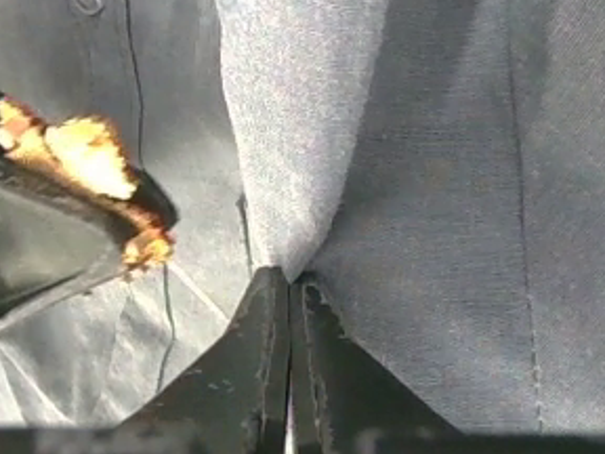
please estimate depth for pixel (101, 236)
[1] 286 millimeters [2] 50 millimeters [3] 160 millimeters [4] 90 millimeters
3
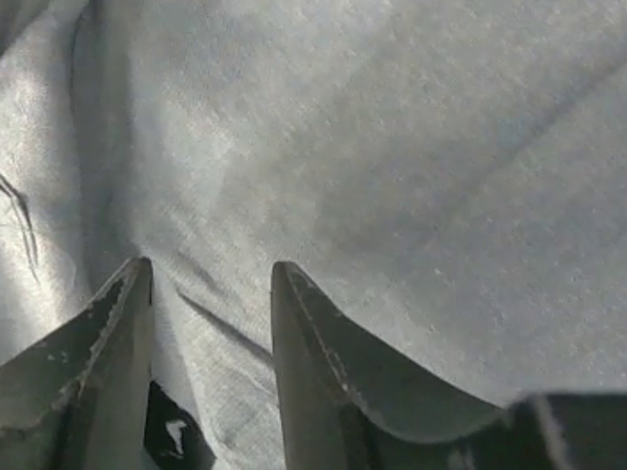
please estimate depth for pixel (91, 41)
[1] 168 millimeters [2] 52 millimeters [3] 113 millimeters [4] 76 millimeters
1
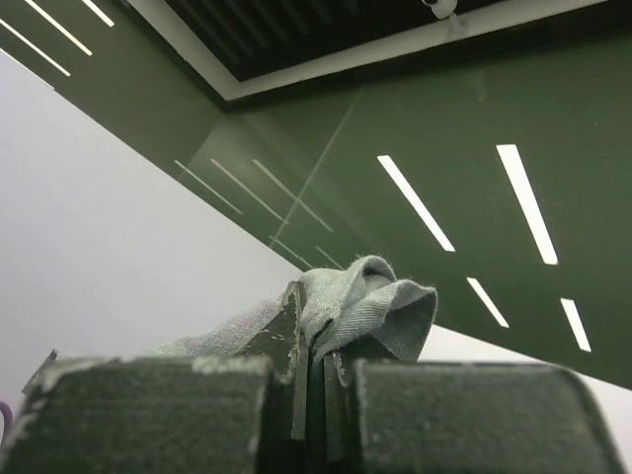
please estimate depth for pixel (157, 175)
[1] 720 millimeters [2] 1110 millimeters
1
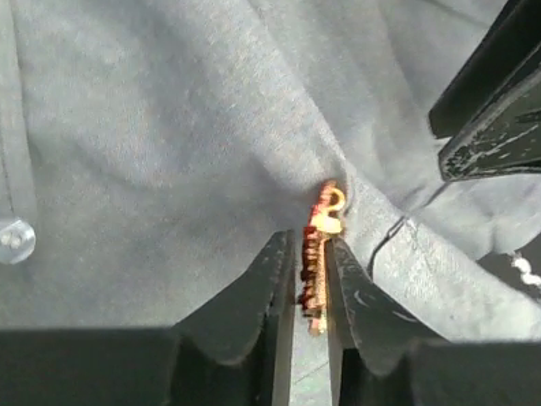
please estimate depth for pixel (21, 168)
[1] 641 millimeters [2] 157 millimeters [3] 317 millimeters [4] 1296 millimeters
2
